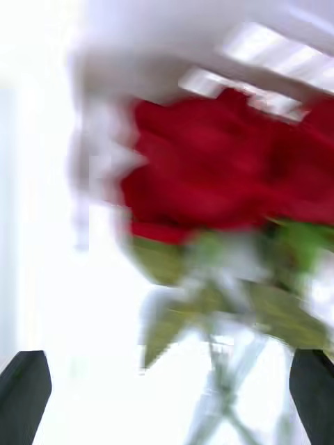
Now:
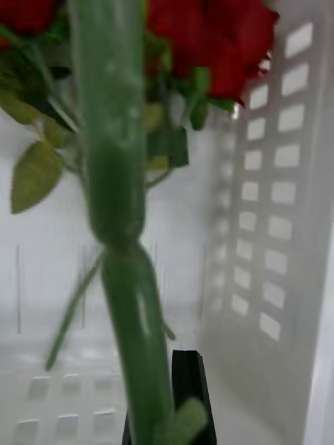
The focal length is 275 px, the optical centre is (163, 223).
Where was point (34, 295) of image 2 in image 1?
out of view
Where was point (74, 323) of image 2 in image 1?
out of view
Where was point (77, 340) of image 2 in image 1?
out of view
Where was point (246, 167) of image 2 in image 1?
out of view
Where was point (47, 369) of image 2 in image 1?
out of view
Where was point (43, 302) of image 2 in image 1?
out of view
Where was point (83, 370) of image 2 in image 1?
out of view
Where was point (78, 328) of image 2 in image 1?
out of view
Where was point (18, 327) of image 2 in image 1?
out of view
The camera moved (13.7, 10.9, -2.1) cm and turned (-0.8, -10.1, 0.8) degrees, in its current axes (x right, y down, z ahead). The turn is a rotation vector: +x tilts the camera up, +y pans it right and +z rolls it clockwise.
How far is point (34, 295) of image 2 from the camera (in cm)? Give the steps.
In image 1: out of view, so can't triangulate
Estimated depth ≈ 22.4 cm
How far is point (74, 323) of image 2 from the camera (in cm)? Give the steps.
In image 1: out of view, so can't triangulate
Estimated depth ≈ 23.5 cm
